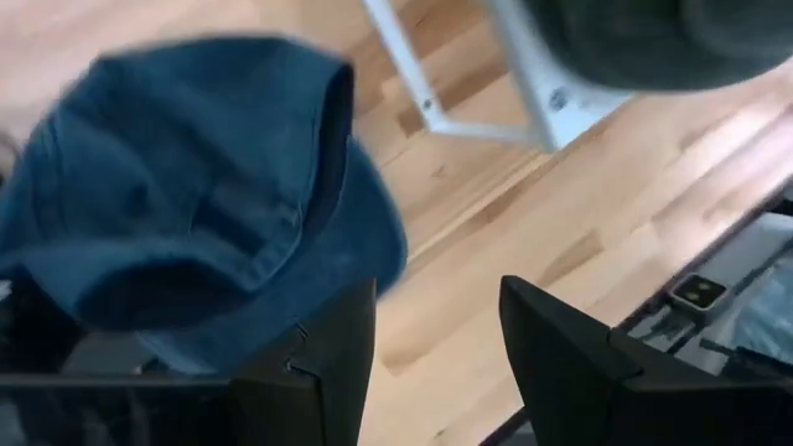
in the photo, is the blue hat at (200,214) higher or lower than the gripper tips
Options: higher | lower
higher
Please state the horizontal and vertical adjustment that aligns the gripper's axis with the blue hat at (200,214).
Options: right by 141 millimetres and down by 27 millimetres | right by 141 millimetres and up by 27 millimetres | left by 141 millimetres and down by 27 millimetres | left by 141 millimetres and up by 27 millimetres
left by 141 millimetres and down by 27 millimetres
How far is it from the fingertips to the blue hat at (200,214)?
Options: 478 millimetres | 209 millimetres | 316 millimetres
209 millimetres
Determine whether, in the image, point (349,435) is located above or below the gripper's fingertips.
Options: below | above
below
